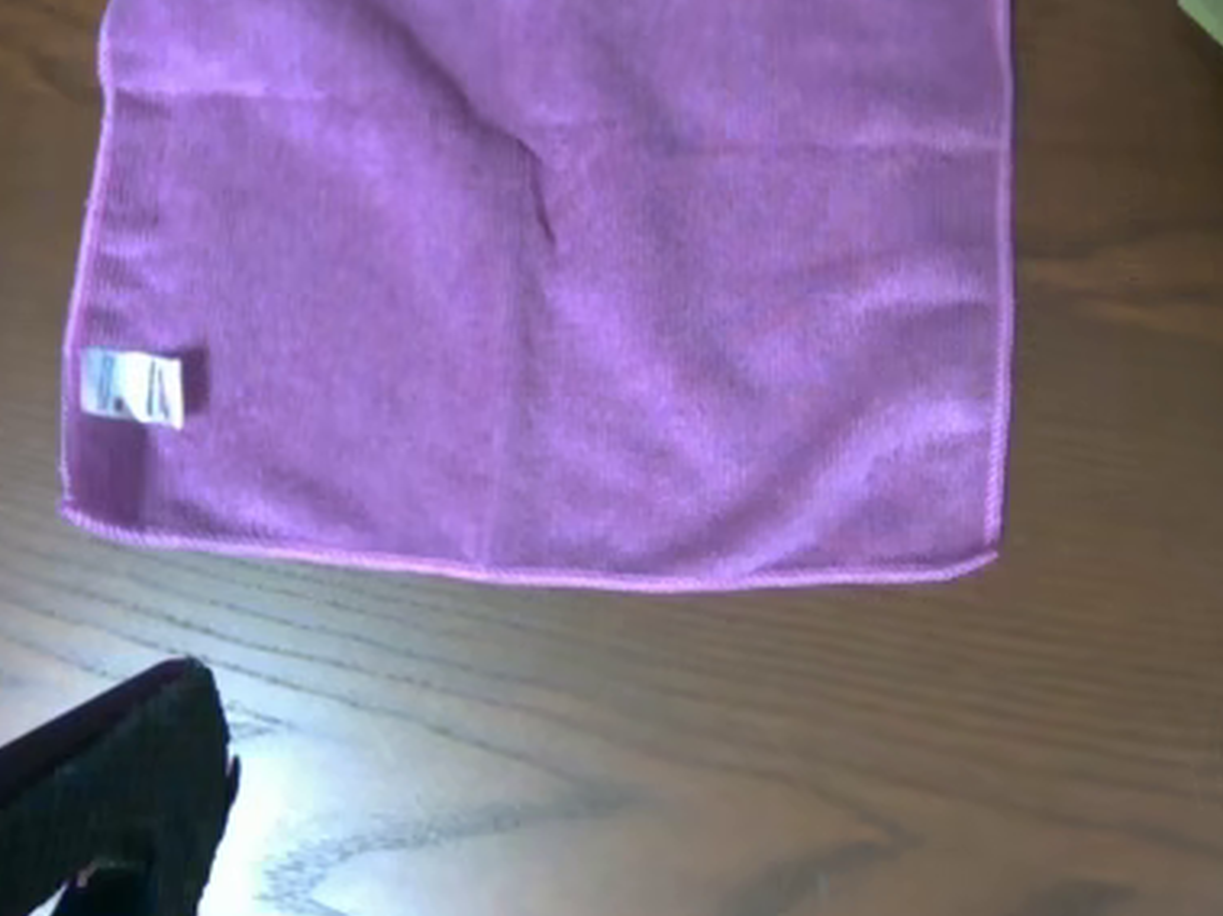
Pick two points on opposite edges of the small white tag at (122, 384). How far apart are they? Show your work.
True span ~ 3.2 cm
Endpoints: (82, 379), (181, 393)
Span in pixels = sqrt((181 - 82)**2 + (393 - 379)**2) = 100 px
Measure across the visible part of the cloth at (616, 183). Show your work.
True span ~ 29.4 cm
Endpoints: (95, 183), (1008, 183)
Span in pixels = 1008 - 95 = 913 px
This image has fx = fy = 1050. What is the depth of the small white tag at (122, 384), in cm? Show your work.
Distance = focal length * true span / span in pixels = 1050 * 3.2 / 100 = 33.6 cm
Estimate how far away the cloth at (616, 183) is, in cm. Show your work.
Distance = focal length * true span / span in pixels = 1050 * 29.4 / 913 = 33.8 cm
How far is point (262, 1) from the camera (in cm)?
33.6
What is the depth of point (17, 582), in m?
0.321
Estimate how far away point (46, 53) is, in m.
0.334
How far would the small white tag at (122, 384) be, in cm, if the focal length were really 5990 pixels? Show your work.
Distance = focal length * true span / span in pixels = 5990 * 3.2 / 100 = 191.7 cm
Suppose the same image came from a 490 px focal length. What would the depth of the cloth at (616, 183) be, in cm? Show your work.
Distance = focal length * true span / span in pixels = 490 * 29.4 / 913 = 15.8 cm
